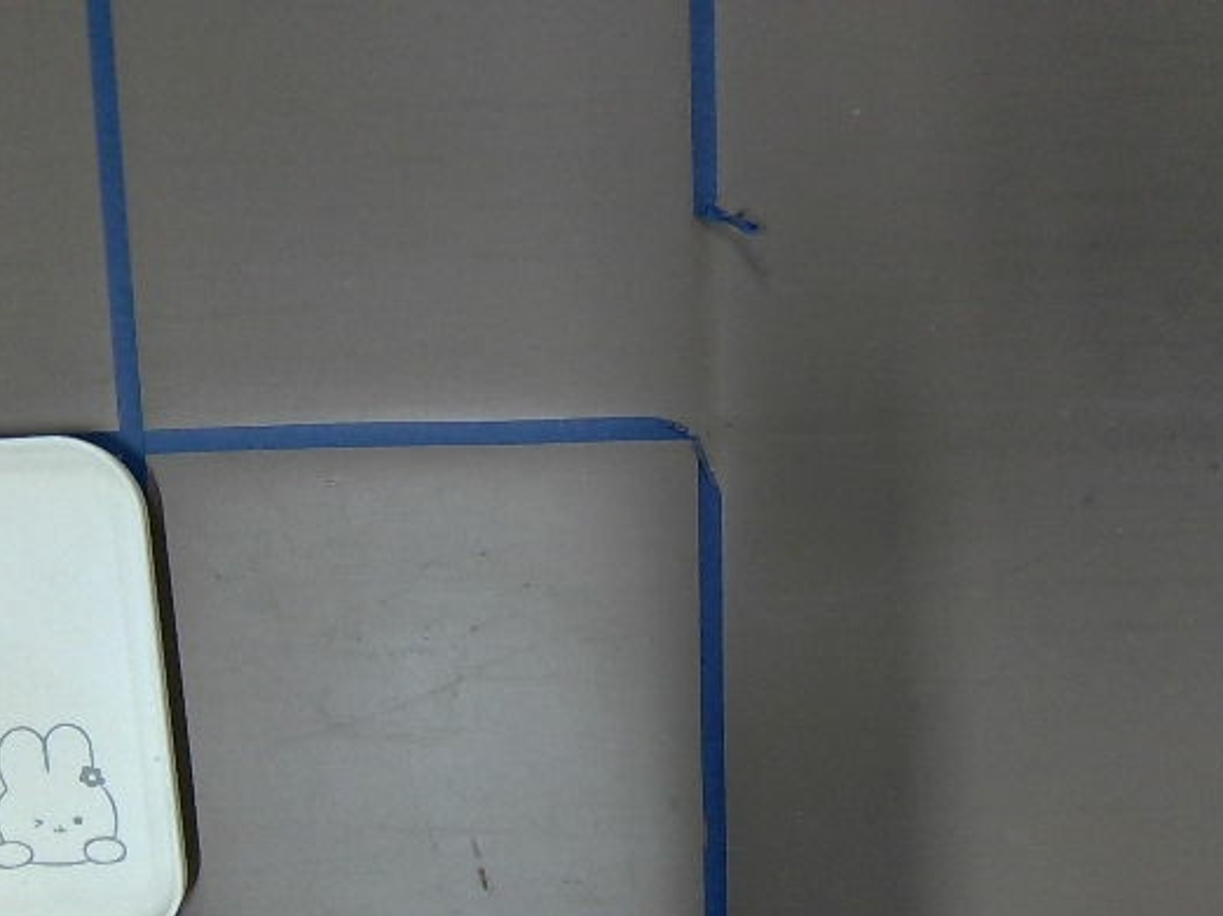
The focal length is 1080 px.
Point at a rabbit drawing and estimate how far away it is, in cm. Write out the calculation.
Pixel: (48, 797)
Edge pixels: (52, 730), (58, 865)
Apparent size = sqrt((58 - 52)**2 + (865 - 730)**2) = 135 px
Physical size ~ 6.1 cm
Depth = focal length * physical size / apparent size = 1080 * 6.1 / 135 = 48.8 cm
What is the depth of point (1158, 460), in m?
0.456
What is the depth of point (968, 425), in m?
0.453
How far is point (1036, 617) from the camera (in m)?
0.464
